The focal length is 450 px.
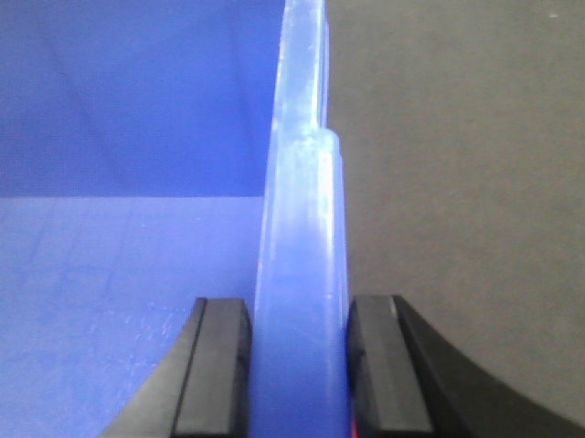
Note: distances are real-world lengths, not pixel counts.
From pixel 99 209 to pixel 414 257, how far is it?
0.35 meters

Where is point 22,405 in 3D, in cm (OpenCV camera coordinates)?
(-15.9, 11.8, 26.8)

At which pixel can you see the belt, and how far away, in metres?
[457,182], 0.603 metres

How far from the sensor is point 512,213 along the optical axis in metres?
0.58

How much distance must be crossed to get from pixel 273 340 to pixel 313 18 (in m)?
0.14

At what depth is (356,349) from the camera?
9.6 centimetres

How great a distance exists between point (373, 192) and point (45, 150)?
38.8cm

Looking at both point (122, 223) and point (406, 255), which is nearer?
point (122, 223)

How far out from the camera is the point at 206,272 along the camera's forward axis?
0.31 m

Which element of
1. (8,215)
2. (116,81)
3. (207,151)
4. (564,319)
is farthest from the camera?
(564,319)

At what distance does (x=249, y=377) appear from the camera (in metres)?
0.10

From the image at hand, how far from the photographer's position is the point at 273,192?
0.14 m

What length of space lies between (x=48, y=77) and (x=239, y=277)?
170 millimetres

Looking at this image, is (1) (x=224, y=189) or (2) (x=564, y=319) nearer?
(1) (x=224, y=189)

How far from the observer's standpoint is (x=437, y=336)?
91 millimetres

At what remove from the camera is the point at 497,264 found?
0.54 meters

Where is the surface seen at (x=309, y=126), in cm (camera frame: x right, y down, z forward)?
(0.5, -2.6, 15.0)

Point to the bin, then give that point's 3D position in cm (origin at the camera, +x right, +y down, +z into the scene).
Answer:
(129, 210), at (-12.5, 0.4, 34.6)

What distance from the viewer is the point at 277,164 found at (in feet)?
0.46
